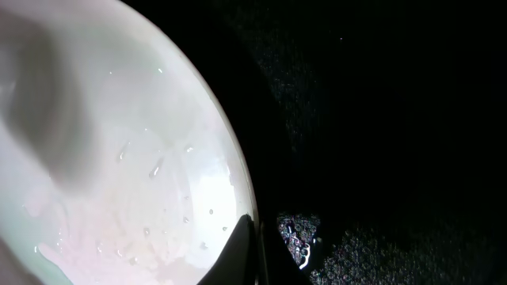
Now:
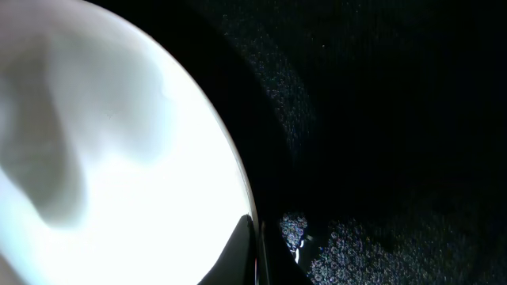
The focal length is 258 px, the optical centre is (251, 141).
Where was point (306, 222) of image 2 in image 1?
[319, 219]
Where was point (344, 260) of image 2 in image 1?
[358, 258]
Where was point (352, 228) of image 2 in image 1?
[366, 226]
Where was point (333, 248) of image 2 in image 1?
[346, 246]
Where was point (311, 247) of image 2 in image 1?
[323, 245]
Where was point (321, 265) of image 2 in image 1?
[334, 263]
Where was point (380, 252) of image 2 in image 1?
[396, 250]
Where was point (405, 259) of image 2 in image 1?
[422, 258]
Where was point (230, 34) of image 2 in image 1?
[245, 27]
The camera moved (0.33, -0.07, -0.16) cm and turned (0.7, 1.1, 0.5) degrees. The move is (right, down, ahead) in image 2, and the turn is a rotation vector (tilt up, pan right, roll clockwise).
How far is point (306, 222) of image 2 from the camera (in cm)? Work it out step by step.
In image 1: (319, 219)
Lens distortion: small
Without the rotation = (319, 219) rotated by (-0.7, -1.1, -0.5) degrees = (315, 221)
Disparity in x = 315 - 306 = 9 px, too small to triangulate
Depth by eye: about 10.3 cm
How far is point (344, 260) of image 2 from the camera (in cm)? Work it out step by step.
In image 1: (358, 258)
Lens distortion: small
Without the rotation = (358, 258) rotated by (-0.7, -1.1, -0.5) degrees = (354, 260)
Disparity in x = 354 - 344 = 10 px
Pixels from centre = 354 - 251 = 103 px
Depth = (focal length * move right - pixels from centre * move ahead) / disparity = (258 * 0.33 - 103 * (-0.16)) / 10 = (85.14 - (-16.48)) / 10 = 101.62 / 10 = 10.2 cm
